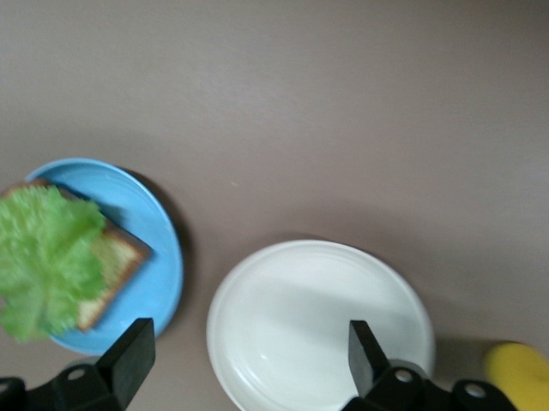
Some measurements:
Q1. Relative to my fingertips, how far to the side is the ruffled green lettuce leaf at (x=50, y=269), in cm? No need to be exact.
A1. Left 20 cm

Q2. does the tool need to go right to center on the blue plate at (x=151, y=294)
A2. No

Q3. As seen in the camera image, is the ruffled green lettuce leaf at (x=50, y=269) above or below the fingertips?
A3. Above

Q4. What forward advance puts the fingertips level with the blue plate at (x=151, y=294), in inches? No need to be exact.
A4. 7 in

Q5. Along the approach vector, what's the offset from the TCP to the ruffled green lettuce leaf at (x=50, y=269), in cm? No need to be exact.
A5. 14 cm

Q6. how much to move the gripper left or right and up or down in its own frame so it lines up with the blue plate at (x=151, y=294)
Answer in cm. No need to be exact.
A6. Left 12 cm, down 5 cm

